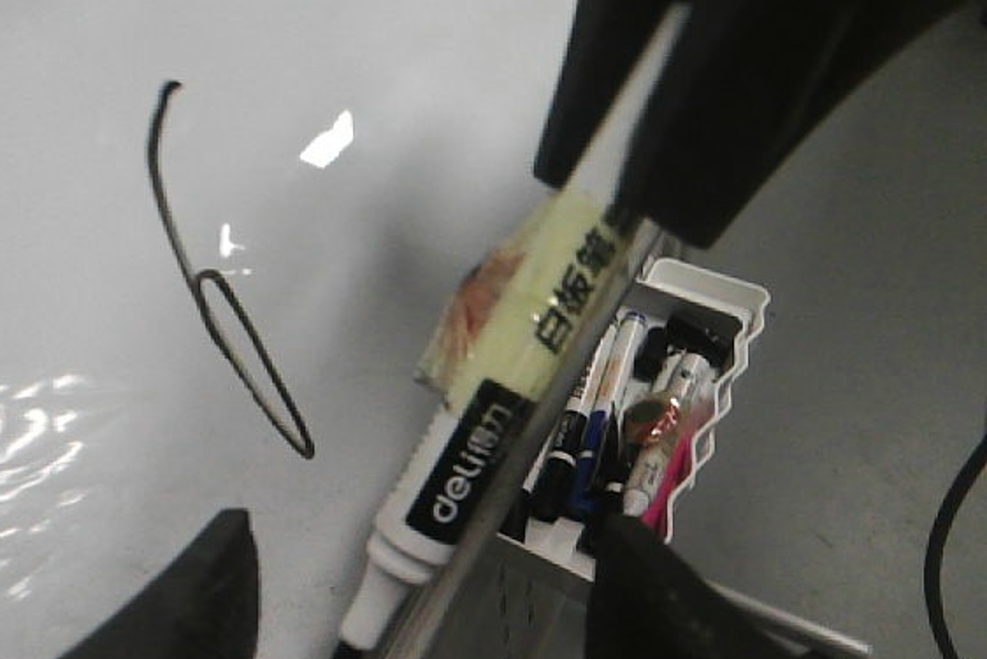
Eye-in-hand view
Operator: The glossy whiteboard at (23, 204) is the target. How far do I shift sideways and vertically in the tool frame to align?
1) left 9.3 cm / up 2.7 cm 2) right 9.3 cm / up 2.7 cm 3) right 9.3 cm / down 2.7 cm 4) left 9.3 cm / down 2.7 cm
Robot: 1) left 9.3 cm / up 2.7 cm
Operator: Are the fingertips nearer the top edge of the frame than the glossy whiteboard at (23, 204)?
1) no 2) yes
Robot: 1) no
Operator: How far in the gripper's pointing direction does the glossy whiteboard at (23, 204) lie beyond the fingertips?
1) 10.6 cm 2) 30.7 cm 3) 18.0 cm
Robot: 1) 10.6 cm
